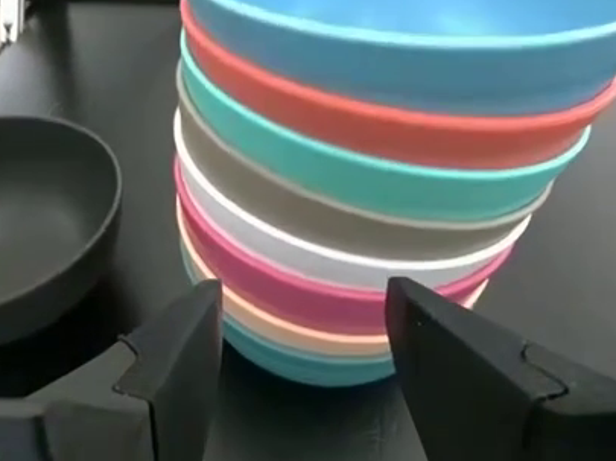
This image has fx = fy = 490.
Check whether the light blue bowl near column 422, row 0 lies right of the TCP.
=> yes
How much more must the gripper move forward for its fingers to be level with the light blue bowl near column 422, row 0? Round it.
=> 15 cm
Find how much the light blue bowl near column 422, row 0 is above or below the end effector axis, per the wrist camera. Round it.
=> up 7 cm
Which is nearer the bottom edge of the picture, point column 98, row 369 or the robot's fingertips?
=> point column 98, row 369
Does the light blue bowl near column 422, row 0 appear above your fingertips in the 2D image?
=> yes
